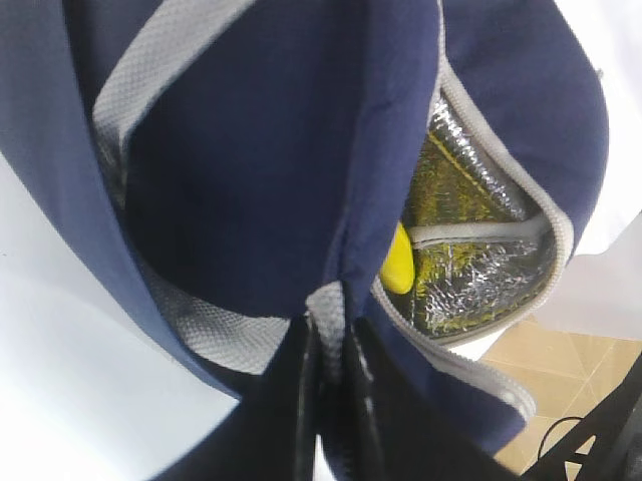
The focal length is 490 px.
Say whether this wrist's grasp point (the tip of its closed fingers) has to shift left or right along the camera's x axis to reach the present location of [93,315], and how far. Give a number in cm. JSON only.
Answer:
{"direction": "left", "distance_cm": 11.8}

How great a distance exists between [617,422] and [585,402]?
112.8 centimetres

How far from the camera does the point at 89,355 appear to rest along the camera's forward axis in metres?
0.25

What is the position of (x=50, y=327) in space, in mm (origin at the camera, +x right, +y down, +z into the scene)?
(-132, 50, 242)

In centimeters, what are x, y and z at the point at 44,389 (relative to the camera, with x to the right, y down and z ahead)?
(-13.3, 8.0, 24.0)

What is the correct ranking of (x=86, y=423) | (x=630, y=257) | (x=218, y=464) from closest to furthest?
(x=218, y=464)
(x=86, y=423)
(x=630, y=257)

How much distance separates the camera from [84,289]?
25.1cm

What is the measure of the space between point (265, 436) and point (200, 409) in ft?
0.75

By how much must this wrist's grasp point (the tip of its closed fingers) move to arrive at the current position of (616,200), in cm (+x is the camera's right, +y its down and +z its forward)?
(30.5, -5.9, 40.0)

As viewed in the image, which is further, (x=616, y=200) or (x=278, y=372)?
(x=616, y=200)

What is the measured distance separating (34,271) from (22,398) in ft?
0.20

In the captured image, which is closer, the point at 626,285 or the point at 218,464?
the point at 218,464

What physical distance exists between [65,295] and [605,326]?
4.761ft

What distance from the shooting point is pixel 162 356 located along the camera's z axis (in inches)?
10.56

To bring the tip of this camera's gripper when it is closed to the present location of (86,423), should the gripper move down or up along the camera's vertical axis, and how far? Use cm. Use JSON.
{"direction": "down", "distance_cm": 6.4}

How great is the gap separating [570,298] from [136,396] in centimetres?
137.5

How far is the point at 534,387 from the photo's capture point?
5.189 feet

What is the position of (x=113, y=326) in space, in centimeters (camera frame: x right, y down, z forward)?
(-10.7, 5.3, 25.7)

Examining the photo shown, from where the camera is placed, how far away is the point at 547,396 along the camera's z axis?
1.58 m

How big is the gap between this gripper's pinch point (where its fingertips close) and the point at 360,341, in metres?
0.02

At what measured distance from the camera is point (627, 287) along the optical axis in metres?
1.20

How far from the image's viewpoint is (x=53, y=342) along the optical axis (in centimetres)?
24.3

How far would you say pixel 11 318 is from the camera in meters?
0.23

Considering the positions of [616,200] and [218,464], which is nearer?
[218,464]

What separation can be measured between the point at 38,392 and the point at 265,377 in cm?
20.2

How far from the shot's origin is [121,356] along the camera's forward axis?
258 millimetres

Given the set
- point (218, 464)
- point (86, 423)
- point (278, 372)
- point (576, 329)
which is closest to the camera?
point (218, 464)
